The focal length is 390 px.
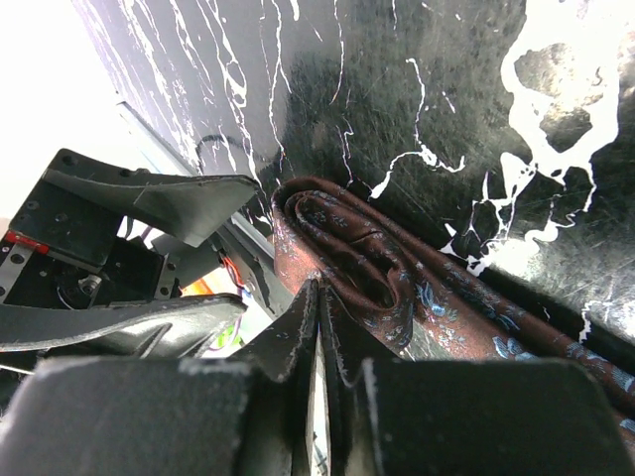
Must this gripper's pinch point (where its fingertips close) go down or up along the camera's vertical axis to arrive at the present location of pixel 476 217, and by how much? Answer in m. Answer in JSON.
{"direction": "up", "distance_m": 0.027}

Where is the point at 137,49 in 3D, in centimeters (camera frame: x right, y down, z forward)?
(-15.1, -15.8, 31.5)

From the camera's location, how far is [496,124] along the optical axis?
0.092 m

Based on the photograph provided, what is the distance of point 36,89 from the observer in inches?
19.82

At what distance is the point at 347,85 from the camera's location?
0.421ft

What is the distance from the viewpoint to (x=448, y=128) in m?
0.104

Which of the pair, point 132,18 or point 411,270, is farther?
point 132,18

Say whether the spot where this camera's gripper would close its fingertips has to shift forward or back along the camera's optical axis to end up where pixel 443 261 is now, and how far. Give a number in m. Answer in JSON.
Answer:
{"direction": "back", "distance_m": 0.018}

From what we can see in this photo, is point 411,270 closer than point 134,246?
Yes

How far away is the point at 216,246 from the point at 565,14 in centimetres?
37.5

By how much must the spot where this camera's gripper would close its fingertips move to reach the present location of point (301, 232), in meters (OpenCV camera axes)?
(-0.006, -0.023, 0.002)

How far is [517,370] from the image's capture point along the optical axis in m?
0.034

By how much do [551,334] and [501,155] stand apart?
0.052m

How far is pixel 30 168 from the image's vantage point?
1.824ft

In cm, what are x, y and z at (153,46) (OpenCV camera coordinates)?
(-12.1, -14.1, 27.7)

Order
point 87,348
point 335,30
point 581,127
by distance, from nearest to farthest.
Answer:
point 581,127 < point 335,30 < point 87,348

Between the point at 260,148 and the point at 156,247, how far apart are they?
8.72 inches

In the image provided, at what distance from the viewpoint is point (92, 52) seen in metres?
0.500

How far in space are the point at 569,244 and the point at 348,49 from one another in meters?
0.083

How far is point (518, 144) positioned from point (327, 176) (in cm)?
9.3

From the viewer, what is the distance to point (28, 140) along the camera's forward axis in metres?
0.533

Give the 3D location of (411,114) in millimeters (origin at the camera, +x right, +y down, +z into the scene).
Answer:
(26, -37, 112)

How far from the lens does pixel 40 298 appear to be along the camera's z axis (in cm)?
20.7

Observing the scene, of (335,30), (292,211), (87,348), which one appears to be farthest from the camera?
(87,348)

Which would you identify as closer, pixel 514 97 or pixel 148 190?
pixel 514 97

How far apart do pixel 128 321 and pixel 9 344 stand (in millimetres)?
46

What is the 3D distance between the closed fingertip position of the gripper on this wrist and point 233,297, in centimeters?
4.9
